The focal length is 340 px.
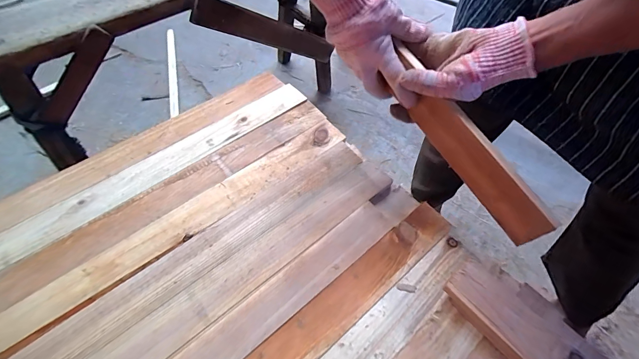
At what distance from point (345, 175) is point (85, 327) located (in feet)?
1.207

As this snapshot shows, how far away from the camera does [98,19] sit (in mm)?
632

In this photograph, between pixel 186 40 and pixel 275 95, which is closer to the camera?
pixel 275 95

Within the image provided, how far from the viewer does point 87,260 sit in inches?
16.29

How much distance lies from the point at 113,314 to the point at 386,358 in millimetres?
307

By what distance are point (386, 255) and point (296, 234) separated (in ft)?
0.395

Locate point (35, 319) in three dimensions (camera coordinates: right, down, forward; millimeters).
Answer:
(-314, 154, 375)

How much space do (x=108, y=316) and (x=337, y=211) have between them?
0.298 meters

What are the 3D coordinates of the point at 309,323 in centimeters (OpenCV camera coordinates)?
(-1.2, 16.4, 39.6)

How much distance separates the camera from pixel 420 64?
421 millimetres

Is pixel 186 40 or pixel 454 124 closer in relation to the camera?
pixel 454 124

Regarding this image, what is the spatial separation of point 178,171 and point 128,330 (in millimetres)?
212

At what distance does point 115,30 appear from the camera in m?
0.637

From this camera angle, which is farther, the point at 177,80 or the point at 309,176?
the point at 177,80

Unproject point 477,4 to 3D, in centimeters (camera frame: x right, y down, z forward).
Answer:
(22.6, -25.0, 48.2)

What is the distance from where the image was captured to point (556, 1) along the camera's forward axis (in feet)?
1.313

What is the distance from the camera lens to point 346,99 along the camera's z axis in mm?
1169

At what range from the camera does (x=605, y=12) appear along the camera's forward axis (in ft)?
1.020

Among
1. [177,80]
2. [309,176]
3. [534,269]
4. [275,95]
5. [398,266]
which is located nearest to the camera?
[398,266]

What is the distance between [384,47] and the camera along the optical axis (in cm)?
40.5

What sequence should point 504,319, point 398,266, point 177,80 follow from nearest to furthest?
1. point 504,319
2. point 398,266
3. point 177,80

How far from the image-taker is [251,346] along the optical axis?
37.9 centimetres

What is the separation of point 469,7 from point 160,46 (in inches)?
44.95
